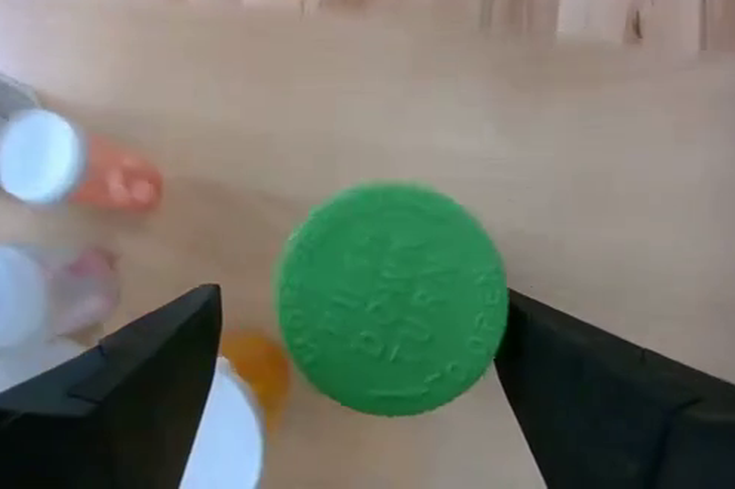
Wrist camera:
Does the green cap @ [391, 319] lie closer than 47 millimetres to the tips of the claw? Yes.
